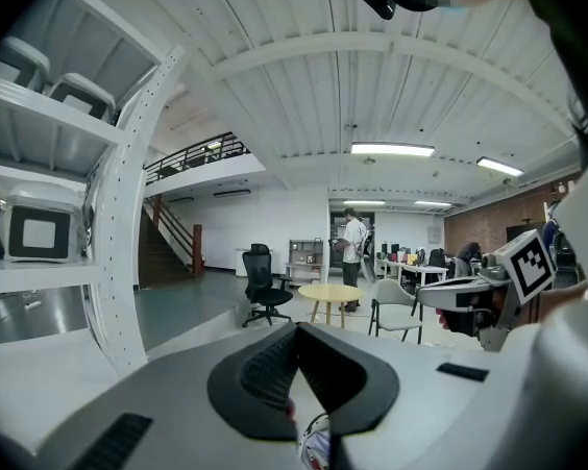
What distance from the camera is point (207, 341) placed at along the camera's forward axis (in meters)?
1.336

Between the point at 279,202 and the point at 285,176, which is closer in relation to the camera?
the point at 285,176

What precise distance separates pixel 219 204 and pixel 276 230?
6.943 ft

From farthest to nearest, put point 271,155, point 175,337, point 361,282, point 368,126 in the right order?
1. point 361,282
2. point 271,155
3. point 368,126
4. point 175,337

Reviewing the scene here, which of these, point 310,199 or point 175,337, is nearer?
point 175,337

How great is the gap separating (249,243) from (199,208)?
2.280 m

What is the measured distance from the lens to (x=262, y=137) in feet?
7.510

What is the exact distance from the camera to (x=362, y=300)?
2982 millimetres

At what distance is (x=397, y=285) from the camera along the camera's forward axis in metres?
1.518

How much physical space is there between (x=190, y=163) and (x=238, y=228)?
253.3cm

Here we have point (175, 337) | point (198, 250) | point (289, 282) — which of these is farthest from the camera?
point (289, 282)

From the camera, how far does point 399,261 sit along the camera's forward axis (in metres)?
3.615

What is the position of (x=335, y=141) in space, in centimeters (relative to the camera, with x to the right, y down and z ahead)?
(68.5, -158.7, 240.2)

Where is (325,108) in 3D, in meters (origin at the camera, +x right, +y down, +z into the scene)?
(0.409, -1.656, 1.743)

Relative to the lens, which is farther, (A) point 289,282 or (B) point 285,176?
(A) point 289,282

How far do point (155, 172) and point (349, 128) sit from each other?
6.256 meters

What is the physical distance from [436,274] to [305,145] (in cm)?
382.4

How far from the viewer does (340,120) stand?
75.71 inches

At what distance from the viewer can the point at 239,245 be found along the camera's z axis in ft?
14.359

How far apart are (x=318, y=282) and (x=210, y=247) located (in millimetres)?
3495

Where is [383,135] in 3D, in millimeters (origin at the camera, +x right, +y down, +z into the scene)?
(1376, -1563, 2051)

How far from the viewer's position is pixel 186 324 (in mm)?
1251

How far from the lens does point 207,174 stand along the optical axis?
11.316ft
